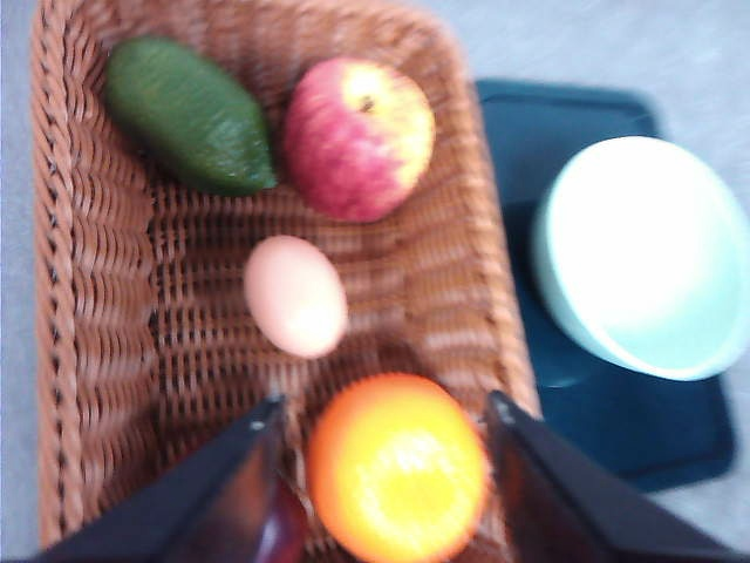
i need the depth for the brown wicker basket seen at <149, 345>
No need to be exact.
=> 25 cm
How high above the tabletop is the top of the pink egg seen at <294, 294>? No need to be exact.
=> 5 cm
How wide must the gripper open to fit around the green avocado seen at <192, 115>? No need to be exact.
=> 5 cm
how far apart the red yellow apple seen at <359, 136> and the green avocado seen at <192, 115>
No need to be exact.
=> 7 cm
